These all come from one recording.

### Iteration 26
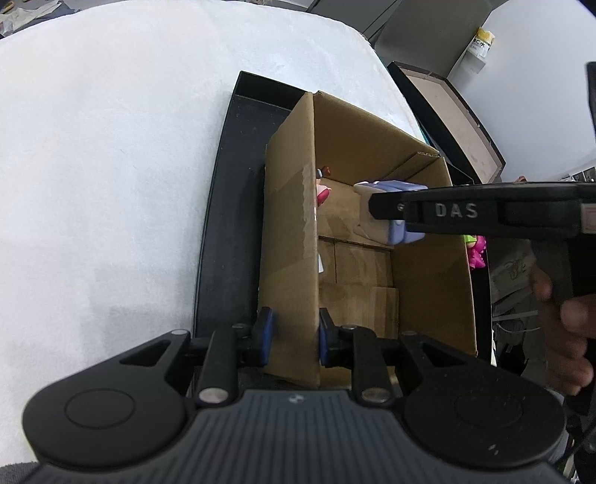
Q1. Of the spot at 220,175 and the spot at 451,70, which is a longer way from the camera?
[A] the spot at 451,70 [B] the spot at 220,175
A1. A

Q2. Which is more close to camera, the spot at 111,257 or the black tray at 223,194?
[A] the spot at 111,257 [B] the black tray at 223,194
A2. A

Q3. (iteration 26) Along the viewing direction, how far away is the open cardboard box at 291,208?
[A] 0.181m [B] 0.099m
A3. A

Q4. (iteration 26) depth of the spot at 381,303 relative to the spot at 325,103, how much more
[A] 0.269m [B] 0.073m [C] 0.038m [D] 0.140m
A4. B


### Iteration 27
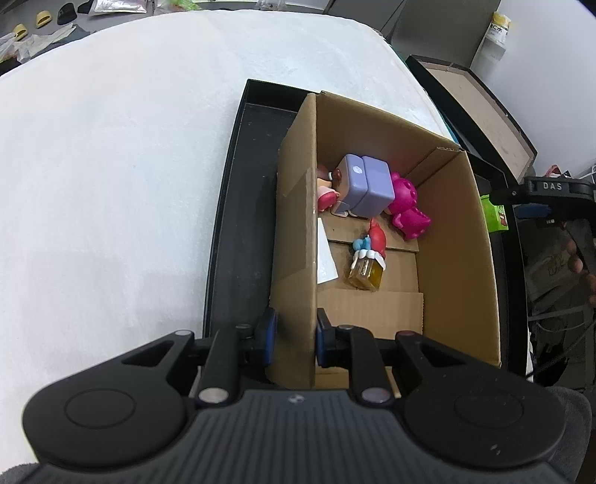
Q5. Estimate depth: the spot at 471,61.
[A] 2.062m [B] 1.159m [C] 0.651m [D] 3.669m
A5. C

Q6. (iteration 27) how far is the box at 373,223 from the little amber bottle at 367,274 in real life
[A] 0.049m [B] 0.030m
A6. A

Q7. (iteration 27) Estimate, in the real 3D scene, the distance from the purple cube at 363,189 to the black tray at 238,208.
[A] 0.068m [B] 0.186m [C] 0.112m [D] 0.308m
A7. C

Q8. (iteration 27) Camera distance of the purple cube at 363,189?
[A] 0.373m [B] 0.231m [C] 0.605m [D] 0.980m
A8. B

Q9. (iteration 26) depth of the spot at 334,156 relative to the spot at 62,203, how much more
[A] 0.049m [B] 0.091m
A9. B

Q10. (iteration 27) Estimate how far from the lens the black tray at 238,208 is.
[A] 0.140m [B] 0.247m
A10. B

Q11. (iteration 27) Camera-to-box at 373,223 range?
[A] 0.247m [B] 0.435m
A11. A

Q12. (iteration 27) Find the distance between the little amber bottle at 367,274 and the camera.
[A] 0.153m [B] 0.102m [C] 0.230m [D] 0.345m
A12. C

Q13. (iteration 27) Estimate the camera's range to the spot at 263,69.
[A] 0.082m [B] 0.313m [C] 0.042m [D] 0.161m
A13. B

